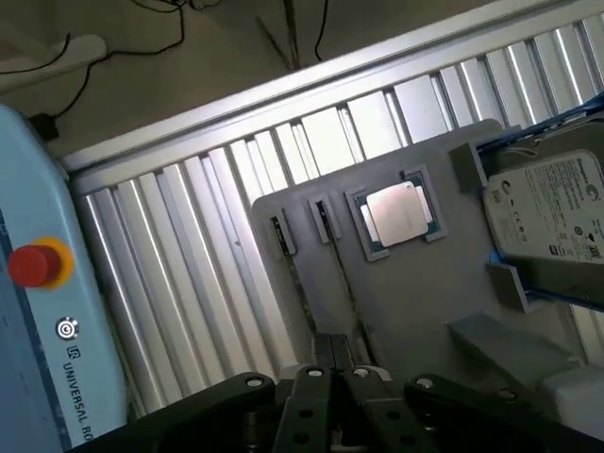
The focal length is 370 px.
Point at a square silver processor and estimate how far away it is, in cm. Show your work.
Position in the image: (394, 207)
Edge pixels: (388, 187), (406, 240)
Span in pixels = sqrt((406 - 388)^2 + (240 - 187)^2) = 56 px
True span ≈ 4.2 cm
Depth = focal length * true span / span in pixels = 370 * 4.2 / 56 = 27.8 cm
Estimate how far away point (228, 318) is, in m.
0.307
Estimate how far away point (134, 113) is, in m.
1.132
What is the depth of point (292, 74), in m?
0.300
